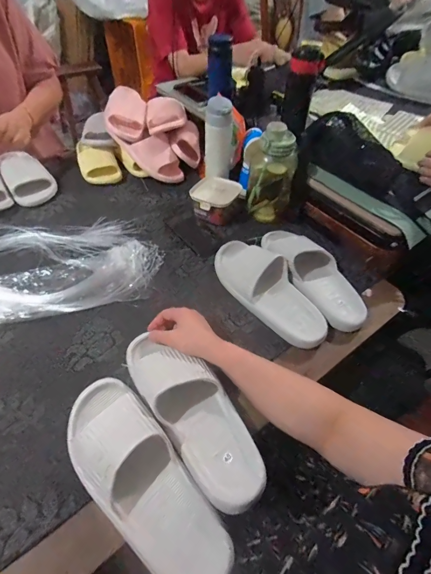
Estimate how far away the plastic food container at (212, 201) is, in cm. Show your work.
Edges: (190, 197), (243, 197)
Real size across the view ≈ 13.3 cm
Apparent size = 243 − 190 = 53 px
Focal length ≈ 320 px
Distance = focal length × real size ÷ apparent size = 320 × 13.3 ÷ 53 = 80.3 cm
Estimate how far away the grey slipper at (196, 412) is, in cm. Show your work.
Edges: (142, 333), (251, 505)
Real size across the view ≈ 29.6 cm
Apparent size = √((251 − 142)² + (505 − 333)²) = 204 px
Distance = focal length × real size ÷ apparent size = 320 × 29.6 ÷ 204 = 46.4 cm
